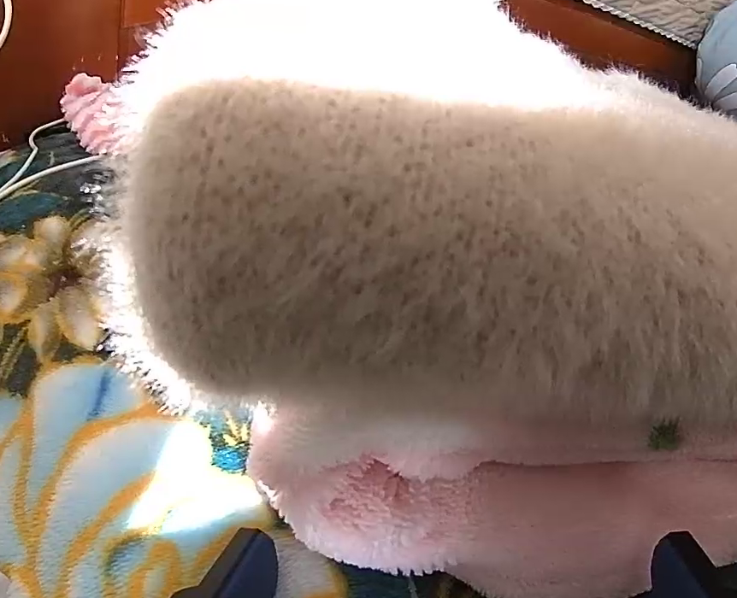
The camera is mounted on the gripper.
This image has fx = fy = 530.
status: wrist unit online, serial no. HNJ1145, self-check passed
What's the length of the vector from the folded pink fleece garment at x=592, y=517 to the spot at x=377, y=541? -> 4.6 centimeters
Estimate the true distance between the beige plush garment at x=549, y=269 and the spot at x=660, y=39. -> 71.3 centimeters
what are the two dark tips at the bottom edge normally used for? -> gripping and picking things up
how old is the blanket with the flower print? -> Can't tell its age from a photo.
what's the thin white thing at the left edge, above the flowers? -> It looks like a white cable.
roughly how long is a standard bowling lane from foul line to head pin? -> 60 feet, about 18.3 m
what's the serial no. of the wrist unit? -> HNJ1145
